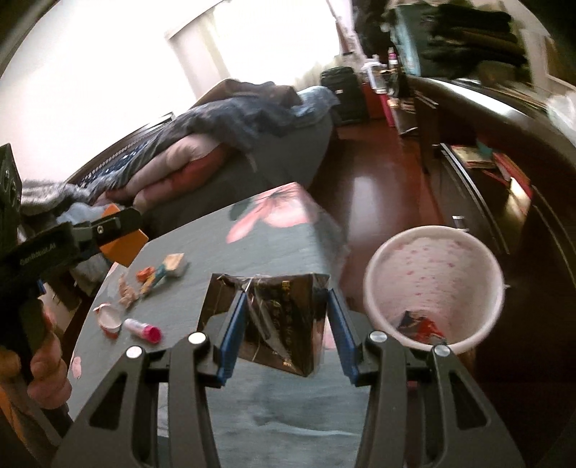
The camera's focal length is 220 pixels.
**Point to a dark shiny wrapper. (Use "none" if it's out of view.)**
(273, 324)

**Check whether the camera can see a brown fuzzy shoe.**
no

**Estimate the true distance between the point at (354, 97) and the pink-capped tube at (142, 329). (Use "none" if it's out of view.)**
2.774 meters

**I want to know how far the bin at (435, 274) is from the point at (304, 326). (Use "none" if it's out of view.)**
0.400 meters

**Tell me how far into the scene the point at (297, 419) sits, measured from the camera.**
0.130 meters

**What's the depth of the point at (373, 95) in this frame?**
2.046 meters

